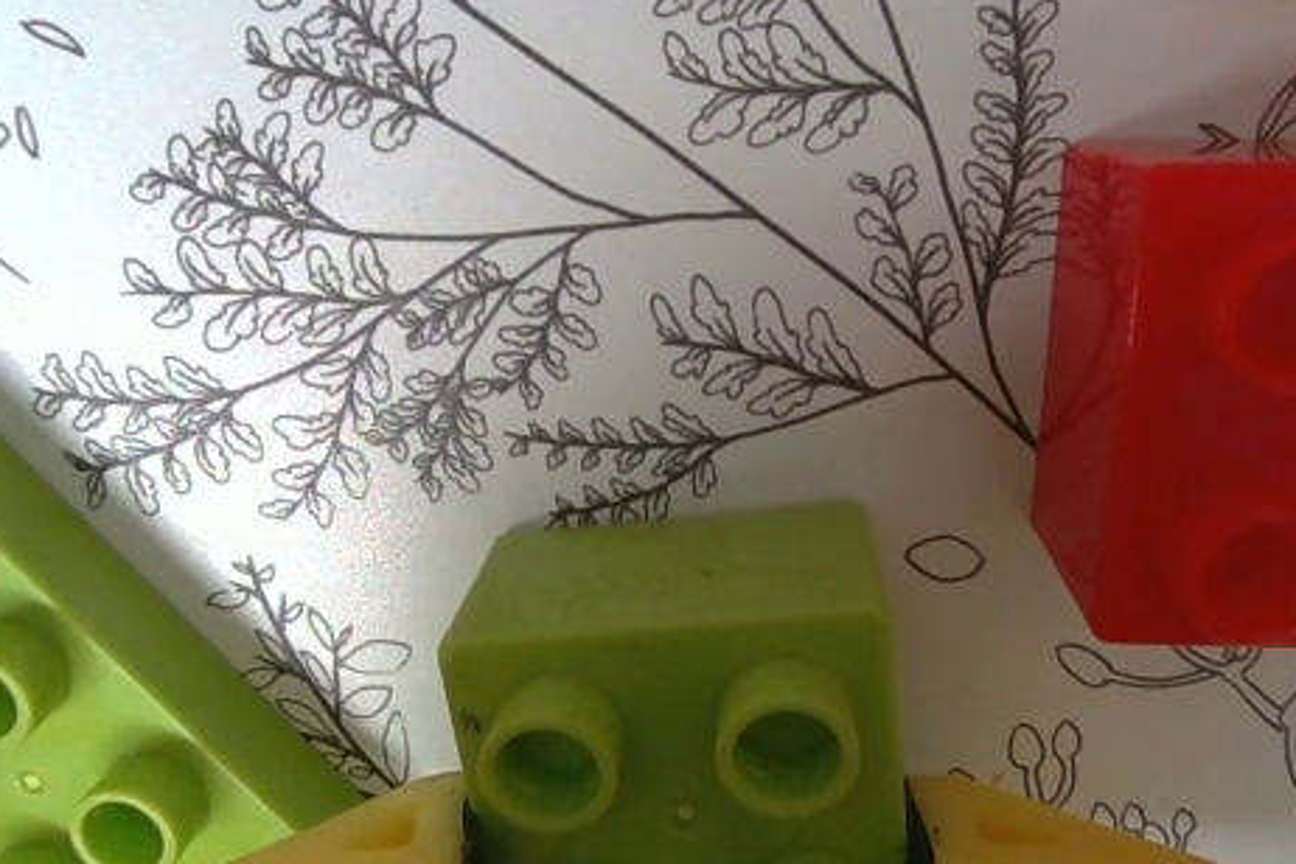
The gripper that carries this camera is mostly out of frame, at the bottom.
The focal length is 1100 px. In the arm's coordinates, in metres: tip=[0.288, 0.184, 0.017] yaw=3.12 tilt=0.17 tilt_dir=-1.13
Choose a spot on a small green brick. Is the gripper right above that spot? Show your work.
Small green brick: pixel (674, 702)
Going straight down, the gripper lands at: (701, 831)
Gap right in the image ≈ 0.000 m
Gap up in the image ≈ 0.019 m
Image right, in the arm's axes = (cos(yaw), sin(yaw)) = (cos(3.12), sin(3.12)) = (-1.000, 0.022)
Image up, in the arm's axes = (-sin(yaw), cos(yaw)) = (-0.022, -1.000)
Move = gap right * image right + gap up * image up = 0.000 * (-1.000, 0.022) + 0.019 * (-0.022, -1.000) = (0.000, -0.019) m
Goal = tip + move = (0.288, 0.184) + (0.000, -0.019) = (0.288, 0.165) m
Length of the move = sqrt(0.000^2 + (-0.019)^2) = 0.019 m
Lined up (within 0.02 m)? 0.019 < 0.02, so yes
